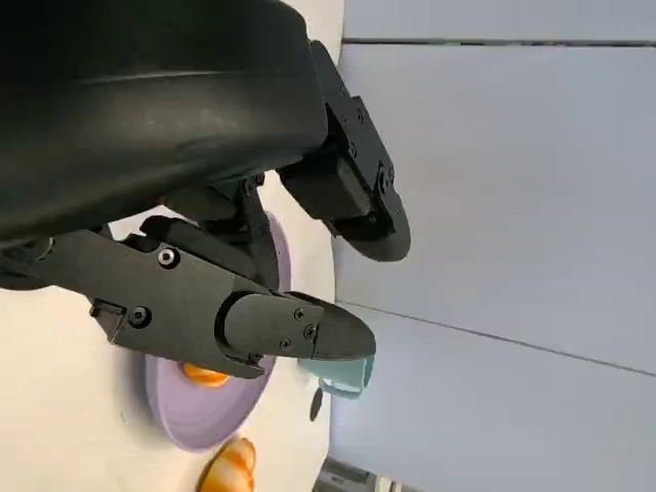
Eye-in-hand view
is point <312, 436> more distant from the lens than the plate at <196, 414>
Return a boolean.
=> true
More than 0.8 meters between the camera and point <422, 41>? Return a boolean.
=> false
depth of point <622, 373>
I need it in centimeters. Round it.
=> roughly 54 centimeters
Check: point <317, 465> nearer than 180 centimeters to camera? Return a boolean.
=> true
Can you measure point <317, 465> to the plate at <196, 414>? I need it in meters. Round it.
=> roughly 0.51 meters
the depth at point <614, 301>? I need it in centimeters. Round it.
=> roughly 51 centimeters
